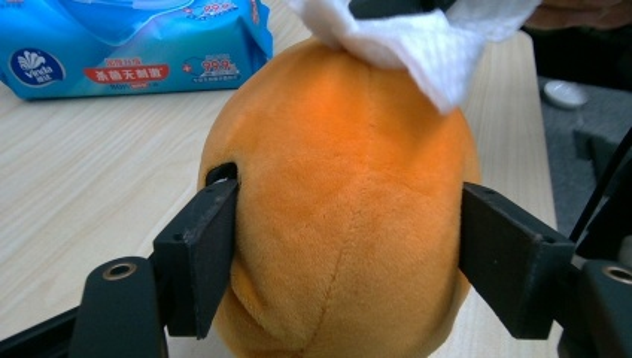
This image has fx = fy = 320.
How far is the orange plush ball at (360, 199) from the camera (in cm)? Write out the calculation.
True size ≈ 5.5 cm
Opposite edges: (238, 197), (459, 201)
Size in the image = √((459 - 238)² + (201 - 197)²) = 221 px
Depth = focal length · true size / size in the image = 320 · 5.5 / 221 = 8.0 cm
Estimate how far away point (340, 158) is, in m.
0.073
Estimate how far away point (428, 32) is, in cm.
8.0
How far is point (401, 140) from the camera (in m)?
0.077
